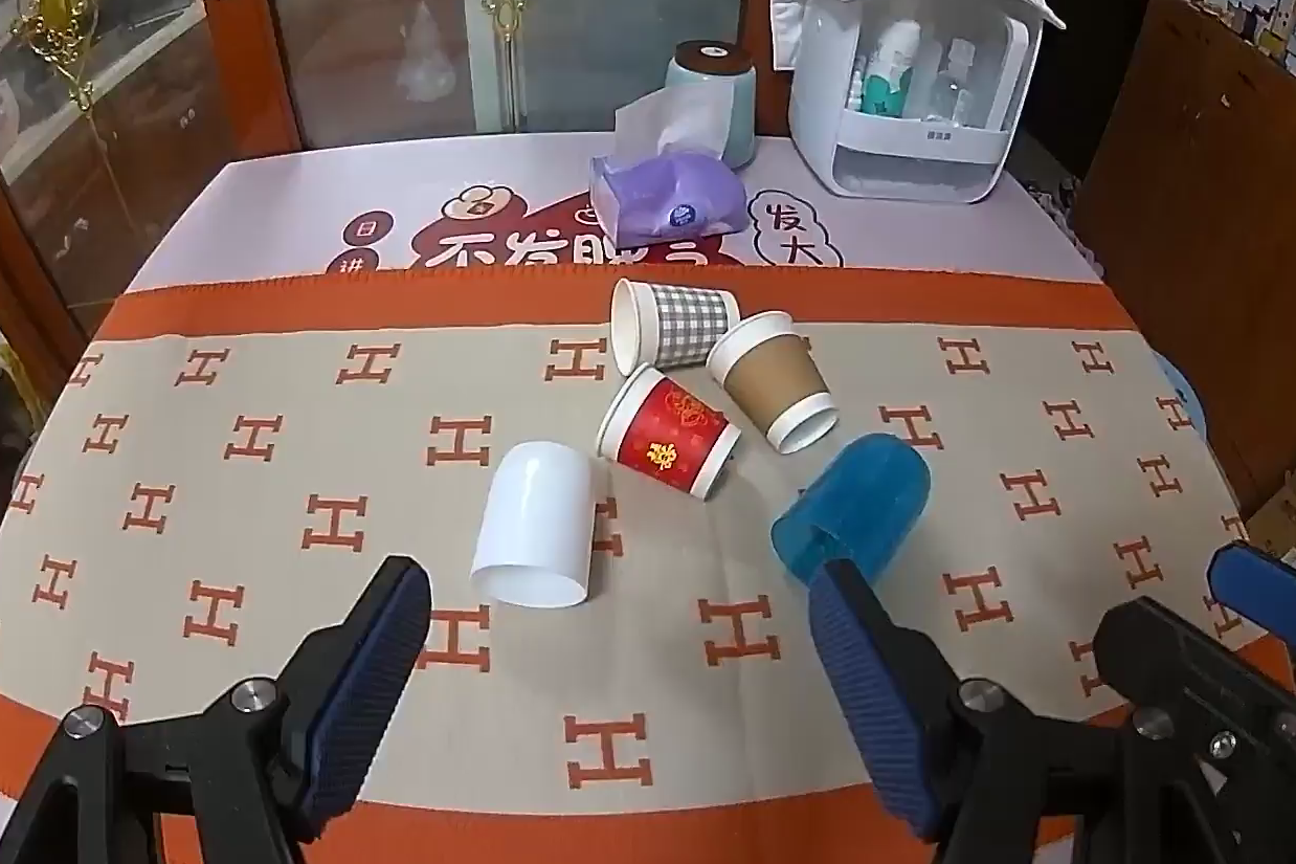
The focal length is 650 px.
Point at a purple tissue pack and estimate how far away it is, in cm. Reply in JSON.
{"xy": [666, 200], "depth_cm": 62.4}
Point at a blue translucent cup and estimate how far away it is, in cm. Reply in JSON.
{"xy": [851, 519], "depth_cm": 37.8}
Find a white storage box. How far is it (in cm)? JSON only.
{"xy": [912, 78], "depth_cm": 63.6}
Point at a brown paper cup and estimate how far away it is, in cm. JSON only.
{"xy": [771, 381], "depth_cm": 45.8}
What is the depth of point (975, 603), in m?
0.40
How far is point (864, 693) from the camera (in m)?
0.09
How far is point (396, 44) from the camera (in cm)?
74.7
